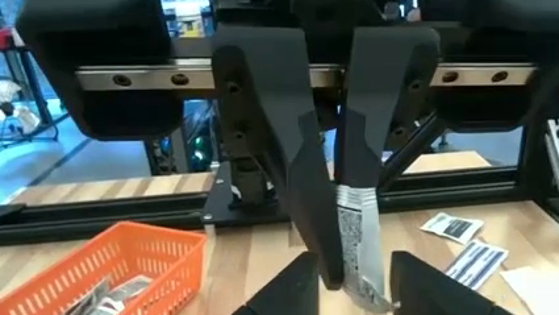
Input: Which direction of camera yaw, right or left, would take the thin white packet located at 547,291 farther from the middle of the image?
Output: Left
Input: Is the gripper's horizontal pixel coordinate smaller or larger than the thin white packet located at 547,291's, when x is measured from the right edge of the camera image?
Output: Larger
